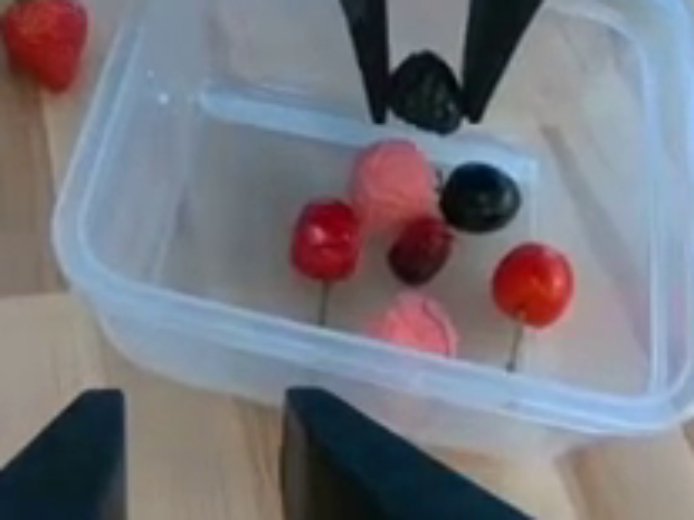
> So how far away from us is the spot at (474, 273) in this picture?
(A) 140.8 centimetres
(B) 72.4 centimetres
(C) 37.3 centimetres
(C)
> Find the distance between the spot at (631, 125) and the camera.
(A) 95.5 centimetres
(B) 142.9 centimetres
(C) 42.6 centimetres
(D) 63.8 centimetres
(C)
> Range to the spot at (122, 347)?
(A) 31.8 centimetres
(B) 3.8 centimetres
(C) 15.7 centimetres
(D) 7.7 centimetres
(A)
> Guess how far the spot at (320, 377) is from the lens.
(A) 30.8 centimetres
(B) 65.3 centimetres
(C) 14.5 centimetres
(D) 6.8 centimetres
(A)
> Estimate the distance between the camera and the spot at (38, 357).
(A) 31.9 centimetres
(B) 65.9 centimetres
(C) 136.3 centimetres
(A)
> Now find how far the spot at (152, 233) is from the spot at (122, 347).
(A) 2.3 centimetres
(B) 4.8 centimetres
(B)
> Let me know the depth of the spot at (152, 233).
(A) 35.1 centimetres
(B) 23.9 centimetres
(A)
